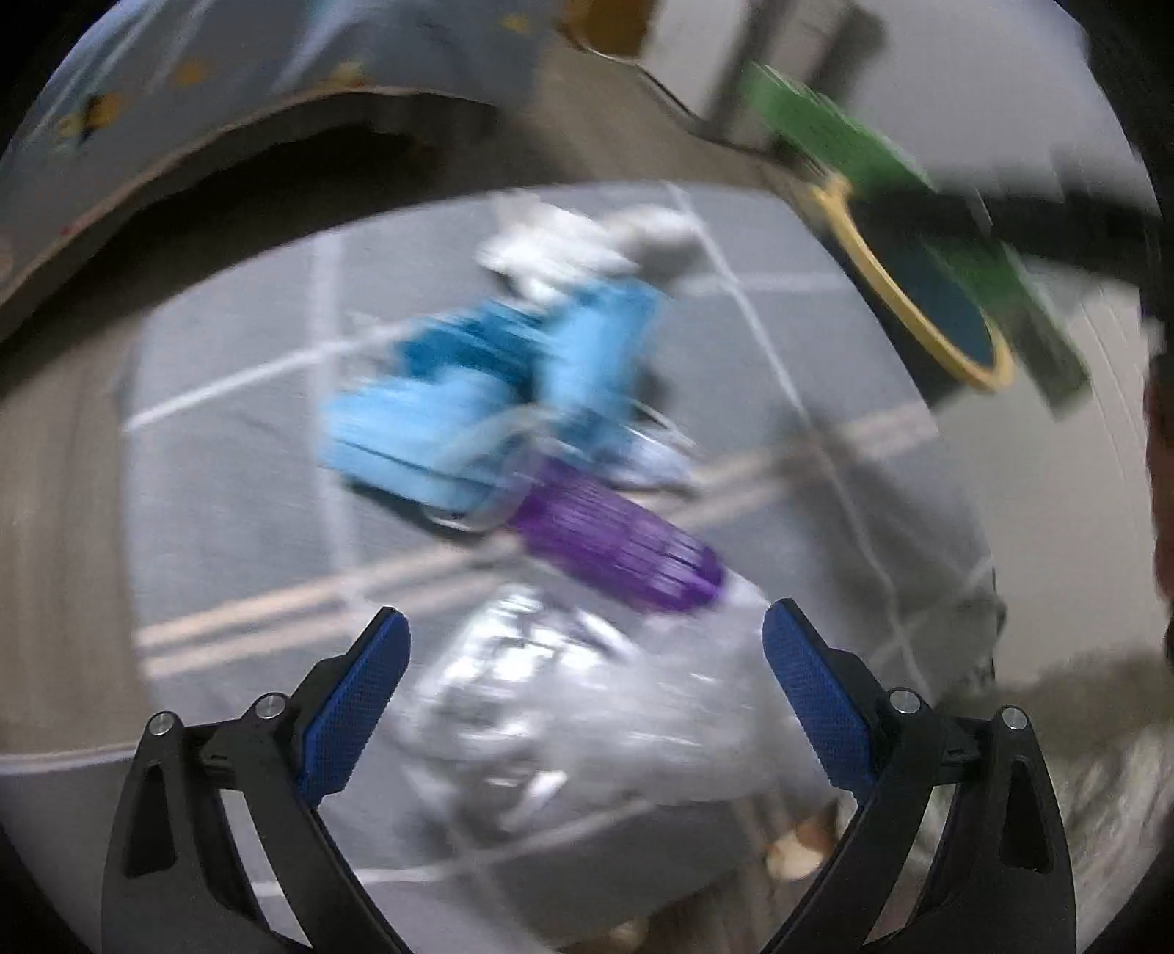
### Width across the purple bottle, please.
Maybe 36 millimetres.

### What does the purple bottle measure lengthwise?
About 82 millimetres.

